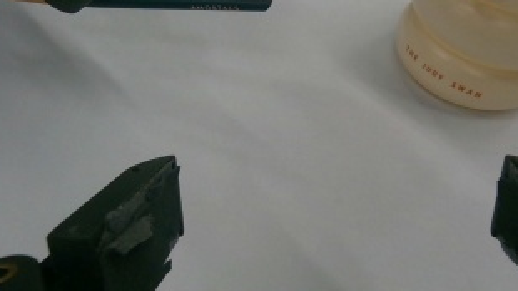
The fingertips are 0.07 meters off the table.
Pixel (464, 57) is 0.04 meters above the table.
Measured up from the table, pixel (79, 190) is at 0.00 meters.
